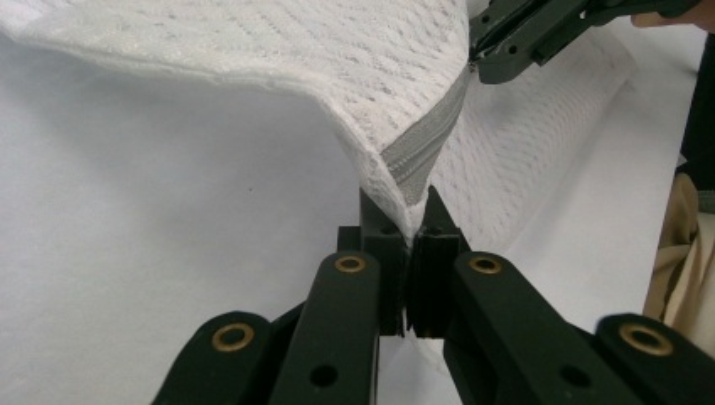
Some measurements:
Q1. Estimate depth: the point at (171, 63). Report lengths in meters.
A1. Roughly 0.108 m

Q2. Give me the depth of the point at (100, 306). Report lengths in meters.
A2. Roughly 0.105 m

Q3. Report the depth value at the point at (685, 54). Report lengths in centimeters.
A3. Roughly 29.3 cm

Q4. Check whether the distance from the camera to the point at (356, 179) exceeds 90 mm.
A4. Yes

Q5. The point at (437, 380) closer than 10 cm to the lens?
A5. No

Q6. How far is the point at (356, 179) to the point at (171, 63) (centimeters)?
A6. Roughly 7.5 cm

